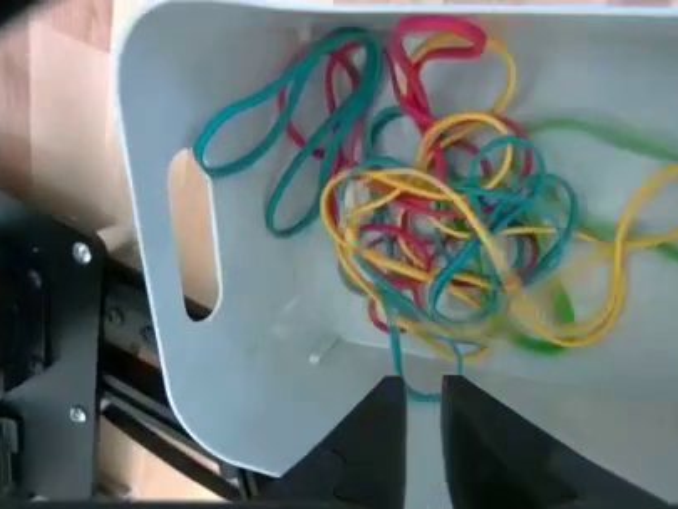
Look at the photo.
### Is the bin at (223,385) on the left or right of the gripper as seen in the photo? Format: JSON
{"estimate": "left"}

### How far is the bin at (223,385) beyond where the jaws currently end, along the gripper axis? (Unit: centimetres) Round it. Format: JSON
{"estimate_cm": 8}

